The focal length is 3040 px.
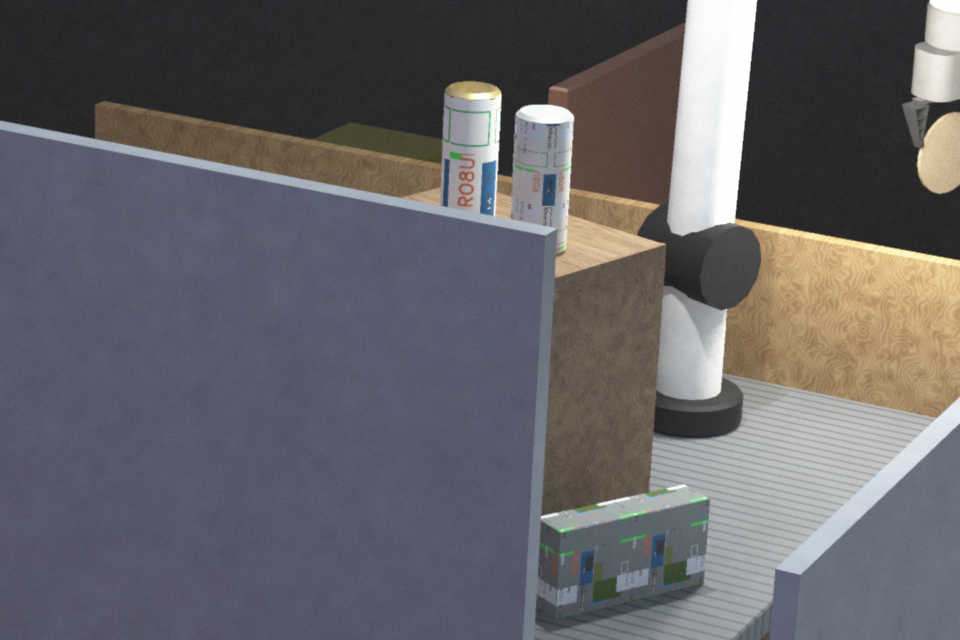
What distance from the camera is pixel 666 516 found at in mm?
2791

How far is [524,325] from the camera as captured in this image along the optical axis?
7.178 feet

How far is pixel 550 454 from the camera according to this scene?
2824 millimetres

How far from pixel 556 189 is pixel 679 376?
1.530 ft

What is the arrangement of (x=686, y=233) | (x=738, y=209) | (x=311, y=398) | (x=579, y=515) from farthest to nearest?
(x=738, y=209)
(x=686, y=233)
(x=579, y=515)
(x=311, y=398)

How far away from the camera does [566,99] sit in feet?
15.164

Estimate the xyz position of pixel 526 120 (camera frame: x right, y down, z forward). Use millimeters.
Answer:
(42, -182, 2776)

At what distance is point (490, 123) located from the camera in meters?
2.854

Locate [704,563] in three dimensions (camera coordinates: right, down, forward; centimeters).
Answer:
(20.9, 22.7, 283.7)

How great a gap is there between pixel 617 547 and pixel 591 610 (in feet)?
0.205

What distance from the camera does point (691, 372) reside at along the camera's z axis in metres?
3.199

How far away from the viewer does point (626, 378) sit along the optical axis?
2.881 m

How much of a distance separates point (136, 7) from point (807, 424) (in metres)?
2.799

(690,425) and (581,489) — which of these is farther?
(690,425)

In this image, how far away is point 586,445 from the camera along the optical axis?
2.861m

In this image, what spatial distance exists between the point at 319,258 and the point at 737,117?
38.01 inches

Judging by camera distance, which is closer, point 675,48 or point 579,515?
point 579,515
